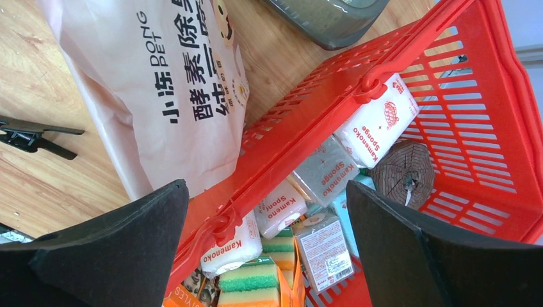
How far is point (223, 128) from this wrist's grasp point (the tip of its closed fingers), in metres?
0.09

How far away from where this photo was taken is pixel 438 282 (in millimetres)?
66

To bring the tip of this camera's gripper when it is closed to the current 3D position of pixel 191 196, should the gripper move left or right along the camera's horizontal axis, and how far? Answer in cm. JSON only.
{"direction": "left", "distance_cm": 5.0}

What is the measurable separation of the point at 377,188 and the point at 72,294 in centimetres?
39.4

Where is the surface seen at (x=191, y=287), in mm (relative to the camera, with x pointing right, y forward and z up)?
(-83, 295, -146)

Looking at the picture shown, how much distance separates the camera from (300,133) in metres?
0.22

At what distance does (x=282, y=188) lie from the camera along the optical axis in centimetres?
37.4

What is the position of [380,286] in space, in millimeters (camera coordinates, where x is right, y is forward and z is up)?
(42, 102, -50)

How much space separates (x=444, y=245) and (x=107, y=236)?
8.6 cm

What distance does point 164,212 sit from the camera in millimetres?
112

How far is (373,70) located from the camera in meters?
0.20

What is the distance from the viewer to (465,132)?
35.1cm

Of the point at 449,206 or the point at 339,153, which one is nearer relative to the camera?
the point at 339,153

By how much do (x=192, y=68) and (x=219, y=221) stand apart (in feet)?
0.37

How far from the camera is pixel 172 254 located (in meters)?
0.12

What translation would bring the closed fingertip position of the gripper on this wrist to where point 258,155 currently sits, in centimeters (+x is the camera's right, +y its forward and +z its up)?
(-0.4, 11.6, 1.5)

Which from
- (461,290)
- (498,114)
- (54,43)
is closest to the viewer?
(461,290)

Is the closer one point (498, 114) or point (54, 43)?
point (498, 114)

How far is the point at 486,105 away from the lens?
0.988 ft

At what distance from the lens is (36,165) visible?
0.34 meters

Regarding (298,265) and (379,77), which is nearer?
(379,77)

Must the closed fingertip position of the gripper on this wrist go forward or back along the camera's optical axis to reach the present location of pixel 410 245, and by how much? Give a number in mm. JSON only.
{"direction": "back", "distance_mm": 69}

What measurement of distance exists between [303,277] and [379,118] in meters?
0.26

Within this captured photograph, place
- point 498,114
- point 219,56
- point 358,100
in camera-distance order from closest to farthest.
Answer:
point 358,100
point 219,56
point 498,114

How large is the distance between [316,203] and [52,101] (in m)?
0.35

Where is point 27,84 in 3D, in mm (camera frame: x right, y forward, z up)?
(-286, 322, 80)

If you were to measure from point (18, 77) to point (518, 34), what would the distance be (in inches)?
30.67
